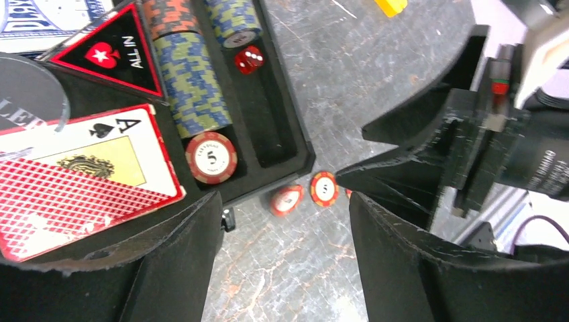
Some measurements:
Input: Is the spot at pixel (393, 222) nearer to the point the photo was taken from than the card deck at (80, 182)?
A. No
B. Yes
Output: B
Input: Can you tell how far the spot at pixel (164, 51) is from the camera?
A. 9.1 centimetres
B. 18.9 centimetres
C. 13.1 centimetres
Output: B
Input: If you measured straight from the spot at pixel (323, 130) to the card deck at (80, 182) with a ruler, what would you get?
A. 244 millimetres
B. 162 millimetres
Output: A
